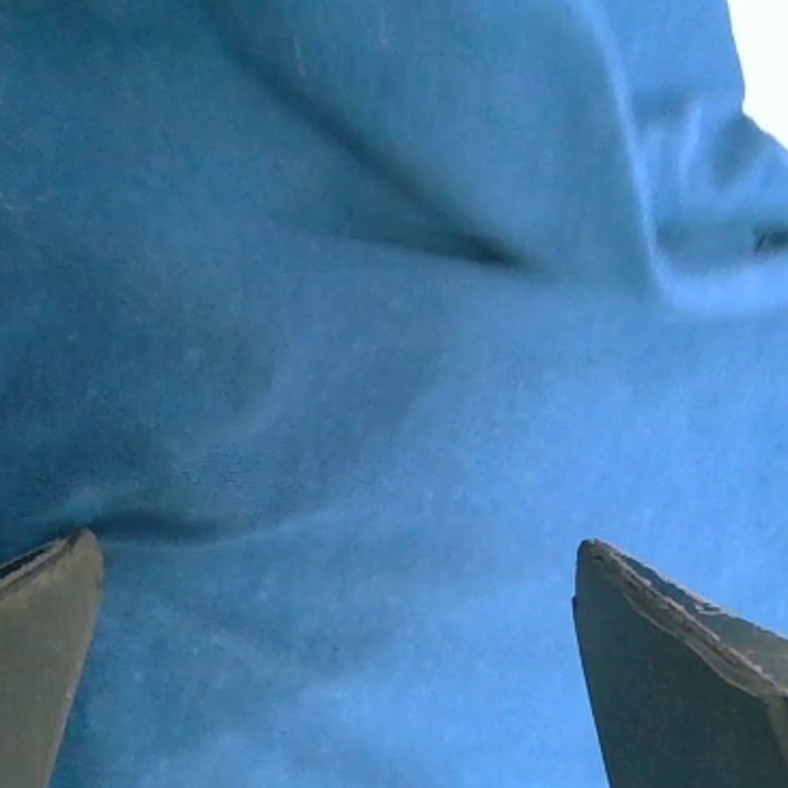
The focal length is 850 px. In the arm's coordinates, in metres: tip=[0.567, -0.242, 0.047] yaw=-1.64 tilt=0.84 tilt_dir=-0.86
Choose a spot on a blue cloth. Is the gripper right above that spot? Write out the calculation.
Blue cloth: pixel (369, 272)
Spot straight below the gripper: (258, 513)
Gap right in the picture ≈ 0.027 m
Gap up in the picture ≈ 0.045 m
Picture right, in the arm's axes = (cos(yaw), sin(yaw)) = (cos(-1.64), sin(-1.64)) = (-0.069, -0.998)
Picture up, in the arm's axes = (-sin(yaw), cos(yaw)) = (0.998, -0.069)
Move = gap right * picture right + gap up * picture up = 0.027 * (-0.069, -0.998) + 0.045 * (0.998, -0.069) = (0.043, -0.030) m
Target = tip + move = (0.567, -0.242) + (0.043, -0.030) = (0.610, -0.272) m
Distance to move = sqrt(0.043^2 + (-0.030)^2) = 0.052 m
Lined up (within 0.02 m)? 0.052 >= 0.02, so no
